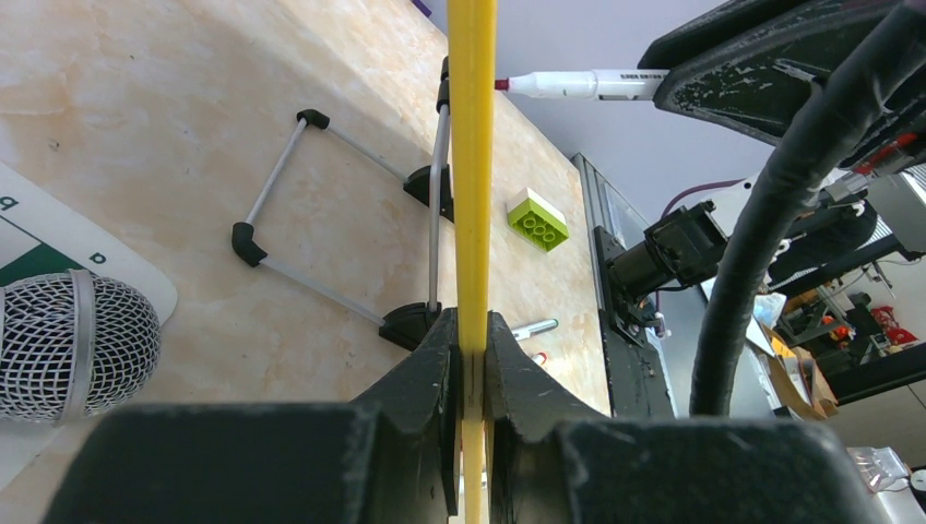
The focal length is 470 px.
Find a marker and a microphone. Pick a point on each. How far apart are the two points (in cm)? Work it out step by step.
Marker: pixel (606, 84), depth ≈ 16.0 cm
Microphone: pixel (79, 319), depth ≈ 13.9 cm
Gap in the image plane ≈ 18.0 cm
Depth gap = 16.0 − 13.9 = 2.1 cm
Total distance = √(gap in the image plane² + depth gap²) = √(18.0² + 2.1²) = 18.1 cm
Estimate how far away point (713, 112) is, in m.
0.170
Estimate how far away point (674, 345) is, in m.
0.660
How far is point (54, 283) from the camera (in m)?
0.143
